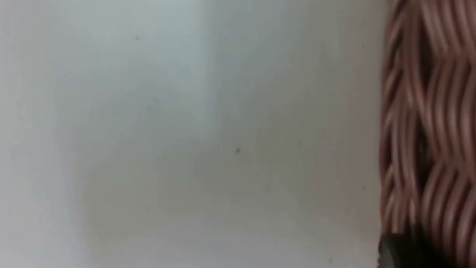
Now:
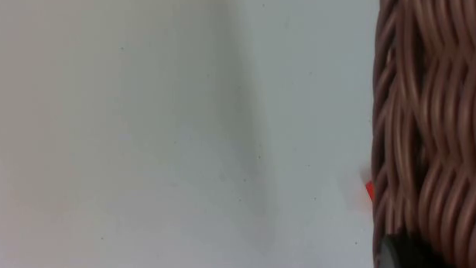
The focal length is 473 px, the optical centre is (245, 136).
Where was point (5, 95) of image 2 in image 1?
out of view
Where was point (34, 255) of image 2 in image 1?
[100, 182]
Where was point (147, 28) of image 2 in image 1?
out of view
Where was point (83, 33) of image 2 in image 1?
out of view
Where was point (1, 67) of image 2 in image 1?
out of view
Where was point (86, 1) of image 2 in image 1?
out of view
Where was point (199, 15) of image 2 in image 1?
out of view
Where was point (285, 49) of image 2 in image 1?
out of view
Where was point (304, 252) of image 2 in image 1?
out of view
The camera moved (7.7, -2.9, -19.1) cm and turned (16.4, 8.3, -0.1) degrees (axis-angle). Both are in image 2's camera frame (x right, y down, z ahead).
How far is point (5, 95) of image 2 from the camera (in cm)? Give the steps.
In image 1: out of view, so can't triangulate
Estimated depth ≈ 30.1 cm
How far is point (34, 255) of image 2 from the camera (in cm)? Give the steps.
In image 1: (100, 182)
Lens distortion: small
Without the rotation = (100, 182) rotated by (-16.4, -8.3, 0.1) degrees = (6, 334)
Parallax in y = 334 - 255 = 79 px
Pixels from centre = 334 - 136 = 198 px
Depth = (focal length × move down - pixels from centre × move ahead) / parallax = (473 × (-2.9) - 198 × (-19.1)) / 79 = (-1371.7 - (-3781.8)) / 79 = 2410.1 / 79 = 30.5 cm
